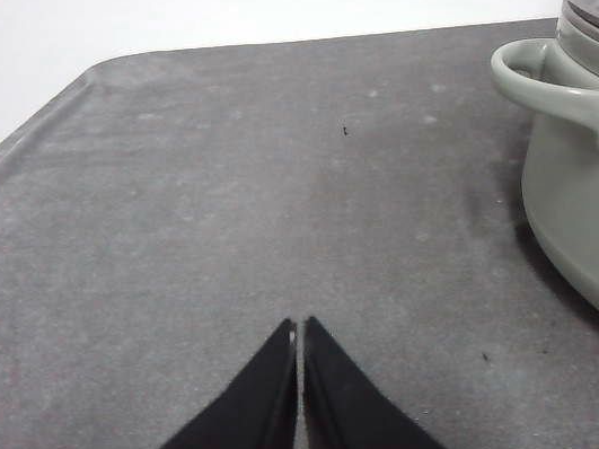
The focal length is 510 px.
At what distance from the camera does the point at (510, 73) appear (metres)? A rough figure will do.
Roughly 0.21 m.
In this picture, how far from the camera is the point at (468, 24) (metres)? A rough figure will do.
The camera is 0.70 m from the point at (468, 24).
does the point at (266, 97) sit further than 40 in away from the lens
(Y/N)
N.
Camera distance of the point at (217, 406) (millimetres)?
Close to 88 mm.
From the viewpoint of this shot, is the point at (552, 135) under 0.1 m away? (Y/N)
N.
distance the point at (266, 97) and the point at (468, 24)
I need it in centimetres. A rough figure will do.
Estimated: 33 cm.
